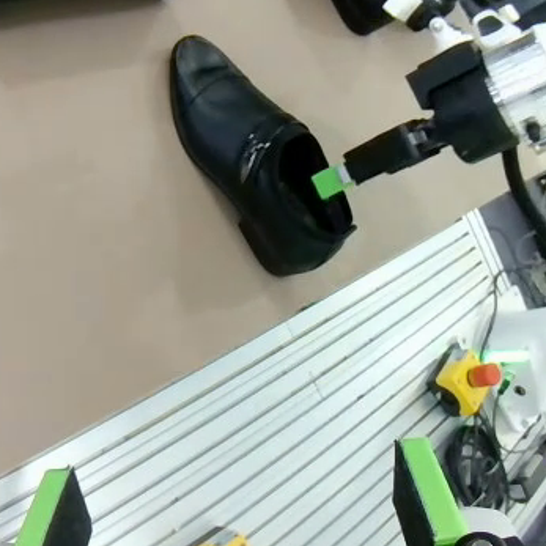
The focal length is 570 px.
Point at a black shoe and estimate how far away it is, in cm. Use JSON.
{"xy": [247, 145], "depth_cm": 51.8}
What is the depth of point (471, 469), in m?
0.844
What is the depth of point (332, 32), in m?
0.711
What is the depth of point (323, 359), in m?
0.768
